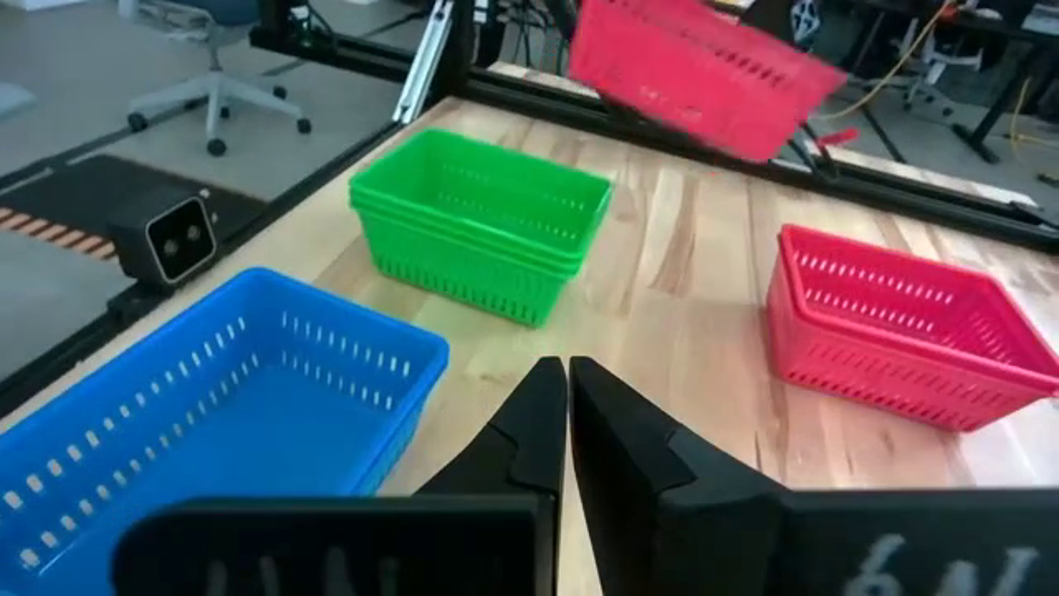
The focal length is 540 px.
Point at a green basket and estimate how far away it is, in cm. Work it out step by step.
Location: (480, 254)
Opposite edges: (354, 177), (582, 257)
Size in pixels = sqrt((582 - 354)**2 + (257 - 177)**2) = 242 px
Physical size ~ 15.3 cm
Distance = focal length * physical size / size in pixels = 540 * 15.3 / 242 = 34.1 cm
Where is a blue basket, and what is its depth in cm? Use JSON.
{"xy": [258, 403], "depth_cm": 27.6}
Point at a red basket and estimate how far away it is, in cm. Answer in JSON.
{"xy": [877, 358], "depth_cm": 32.1}
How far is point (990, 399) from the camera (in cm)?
31.7
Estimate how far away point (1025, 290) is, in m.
0.52
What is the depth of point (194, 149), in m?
2.05
